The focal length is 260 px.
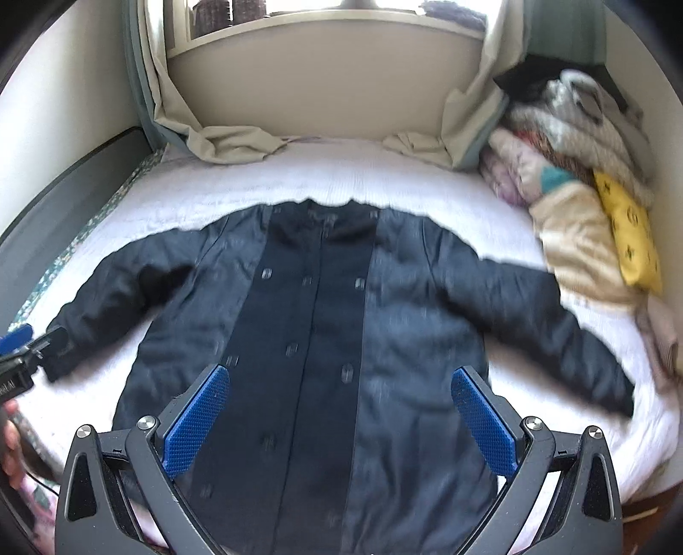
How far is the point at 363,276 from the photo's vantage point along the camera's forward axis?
0.40 metres

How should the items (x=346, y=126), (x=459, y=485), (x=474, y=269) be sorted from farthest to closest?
(x=346, y=126) → (x=474, y=269) → (x=459, y=485)

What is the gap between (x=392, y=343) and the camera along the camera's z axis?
30.6cm

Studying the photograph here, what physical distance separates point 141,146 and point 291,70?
2.410ft

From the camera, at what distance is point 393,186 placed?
1.999 feet

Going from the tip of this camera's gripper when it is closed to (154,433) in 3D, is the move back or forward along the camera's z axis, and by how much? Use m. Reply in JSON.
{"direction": "back", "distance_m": 0.068}

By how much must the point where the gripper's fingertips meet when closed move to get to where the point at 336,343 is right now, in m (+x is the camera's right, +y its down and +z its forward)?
(-0.001, 0.024, 0.188)

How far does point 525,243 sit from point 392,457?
0.51 m

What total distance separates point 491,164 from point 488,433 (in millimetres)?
801

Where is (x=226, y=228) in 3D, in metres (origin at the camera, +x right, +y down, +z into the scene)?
(-0.206, -0.122, 0.457)

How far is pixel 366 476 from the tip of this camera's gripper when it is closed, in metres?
0.16

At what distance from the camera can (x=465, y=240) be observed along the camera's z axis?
0.46 m

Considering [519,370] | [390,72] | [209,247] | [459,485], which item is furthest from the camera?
[390,72]

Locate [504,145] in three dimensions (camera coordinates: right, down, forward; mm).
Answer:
(450, -395, 522)

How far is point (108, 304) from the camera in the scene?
29.3 cm

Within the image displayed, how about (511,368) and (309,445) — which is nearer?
(309,445)

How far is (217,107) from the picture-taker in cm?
75.3

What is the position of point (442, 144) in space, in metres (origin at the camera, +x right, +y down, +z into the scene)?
(0.363, -0.509, 0.749)

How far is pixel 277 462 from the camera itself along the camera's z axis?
0.22 metres

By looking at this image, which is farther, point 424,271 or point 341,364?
point 424,271

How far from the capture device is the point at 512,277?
31.4 cm

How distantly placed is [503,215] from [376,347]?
0.49 metres

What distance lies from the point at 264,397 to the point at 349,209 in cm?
37.4

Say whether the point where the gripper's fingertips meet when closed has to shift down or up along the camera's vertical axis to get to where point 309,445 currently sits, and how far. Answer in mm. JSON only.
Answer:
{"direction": "down", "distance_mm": 114}

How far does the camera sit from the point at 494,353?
30.2 cm

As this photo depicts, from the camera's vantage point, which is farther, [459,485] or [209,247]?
[209,247]

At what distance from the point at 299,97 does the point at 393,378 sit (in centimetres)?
92.0
